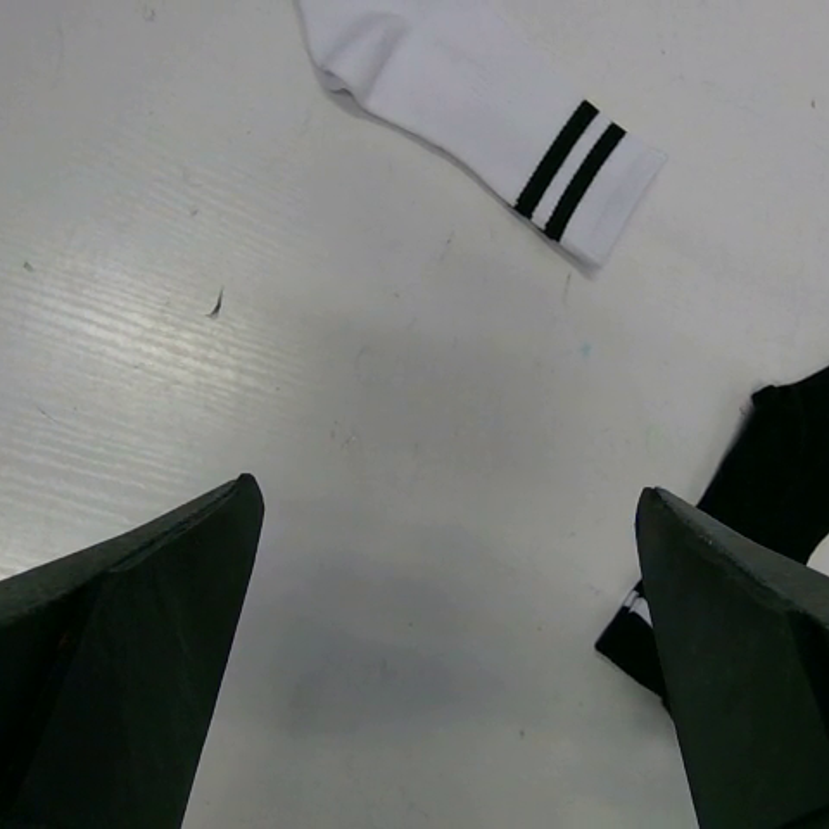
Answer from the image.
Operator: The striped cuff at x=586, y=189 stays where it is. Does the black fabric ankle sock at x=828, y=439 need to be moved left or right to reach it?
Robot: Left
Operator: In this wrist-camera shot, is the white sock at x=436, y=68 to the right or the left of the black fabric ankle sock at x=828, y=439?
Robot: Left
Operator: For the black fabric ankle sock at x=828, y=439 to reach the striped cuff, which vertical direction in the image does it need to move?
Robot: Up
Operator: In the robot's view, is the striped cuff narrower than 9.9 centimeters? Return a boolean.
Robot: True
